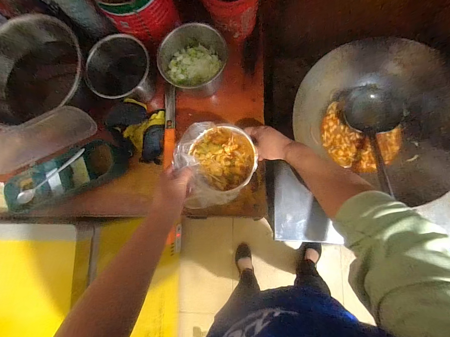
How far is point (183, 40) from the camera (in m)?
0.485
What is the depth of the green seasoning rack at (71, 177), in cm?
52.6
